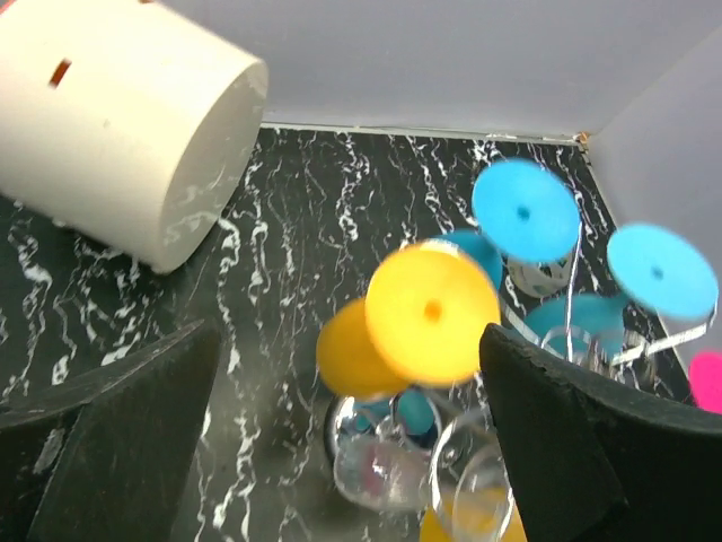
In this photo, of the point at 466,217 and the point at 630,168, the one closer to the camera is the point at 466,217.
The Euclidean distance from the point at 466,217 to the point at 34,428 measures 70.6 centimetres.
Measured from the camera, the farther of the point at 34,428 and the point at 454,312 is the point at 454,312.
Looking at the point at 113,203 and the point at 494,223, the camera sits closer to the point at 494,223.
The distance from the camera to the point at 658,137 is 79.5 centimetres.
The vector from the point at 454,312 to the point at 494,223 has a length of 7.5 centimetres.
